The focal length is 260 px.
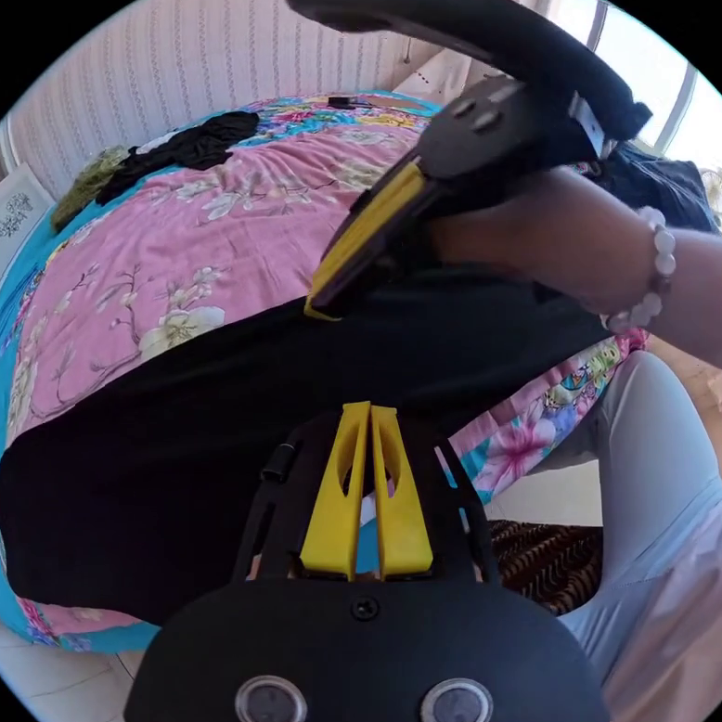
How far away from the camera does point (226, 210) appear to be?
0.389 m

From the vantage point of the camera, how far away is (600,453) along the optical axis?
0.327 m

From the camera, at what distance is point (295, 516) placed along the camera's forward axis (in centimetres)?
6.5

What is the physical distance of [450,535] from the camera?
58 millimetres

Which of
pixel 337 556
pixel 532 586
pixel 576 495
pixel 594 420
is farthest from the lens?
pixel 576 495

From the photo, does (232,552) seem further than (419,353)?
No

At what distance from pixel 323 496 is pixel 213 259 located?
358 mm

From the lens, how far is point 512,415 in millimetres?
237

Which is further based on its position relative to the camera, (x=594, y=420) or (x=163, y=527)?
(x=594, y=420)

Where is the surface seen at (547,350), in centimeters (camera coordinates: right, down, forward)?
(22.4, -2.1, 27.1)

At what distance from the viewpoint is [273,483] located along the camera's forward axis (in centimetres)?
7.8

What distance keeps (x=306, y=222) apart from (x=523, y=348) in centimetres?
34.2

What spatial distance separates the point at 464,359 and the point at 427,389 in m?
0.056

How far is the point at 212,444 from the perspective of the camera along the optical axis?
18.4cm

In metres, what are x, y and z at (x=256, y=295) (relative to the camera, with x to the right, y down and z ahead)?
(-0.116, -0.075, 0.280)

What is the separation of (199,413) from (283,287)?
0.163 metres

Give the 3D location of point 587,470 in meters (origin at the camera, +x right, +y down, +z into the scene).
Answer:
(0.947, 0.418, 0.766)

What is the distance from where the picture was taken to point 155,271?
0.989ft

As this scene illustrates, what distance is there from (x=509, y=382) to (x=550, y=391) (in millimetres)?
77

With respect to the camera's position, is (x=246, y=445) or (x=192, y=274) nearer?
(x=246, y=445)

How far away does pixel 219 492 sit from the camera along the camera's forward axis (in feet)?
0.550

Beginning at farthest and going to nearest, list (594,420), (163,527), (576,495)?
(576,495)
(594,420)
(163,527)

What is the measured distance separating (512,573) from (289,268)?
1.995ft
